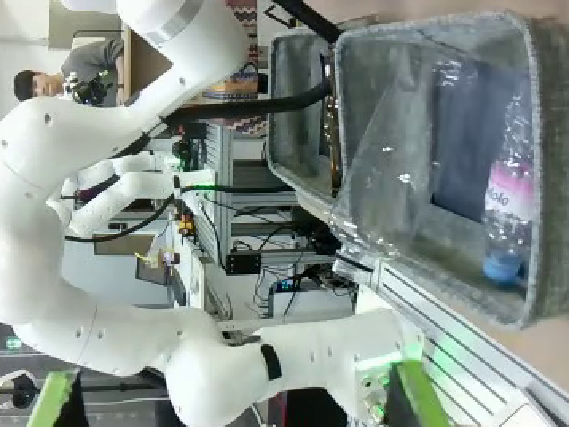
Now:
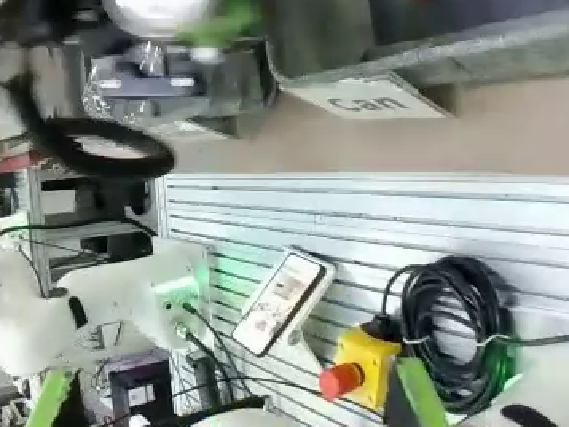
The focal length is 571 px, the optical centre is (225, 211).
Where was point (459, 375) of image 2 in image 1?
out of view
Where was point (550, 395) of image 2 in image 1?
out of view
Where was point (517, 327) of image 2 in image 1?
out of view
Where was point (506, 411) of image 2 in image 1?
out of view
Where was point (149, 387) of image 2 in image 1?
hidden
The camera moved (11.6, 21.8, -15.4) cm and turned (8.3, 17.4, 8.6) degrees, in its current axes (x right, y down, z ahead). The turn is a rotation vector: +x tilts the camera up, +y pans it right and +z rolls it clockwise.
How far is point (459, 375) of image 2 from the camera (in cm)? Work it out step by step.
In image 1: out of view, so can't triangulate
Depth ≈ 55.5 cm
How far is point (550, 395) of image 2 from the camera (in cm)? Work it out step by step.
In image 1: out of view, so can't triangulate
Depth ≈ 37.3 cm
